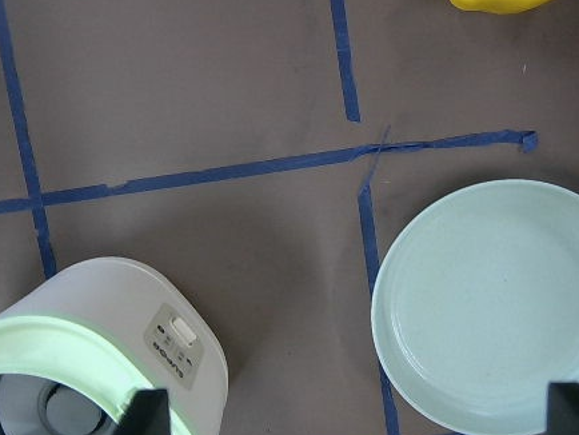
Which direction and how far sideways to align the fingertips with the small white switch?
9.7cm to the left
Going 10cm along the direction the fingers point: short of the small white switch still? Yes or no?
yes
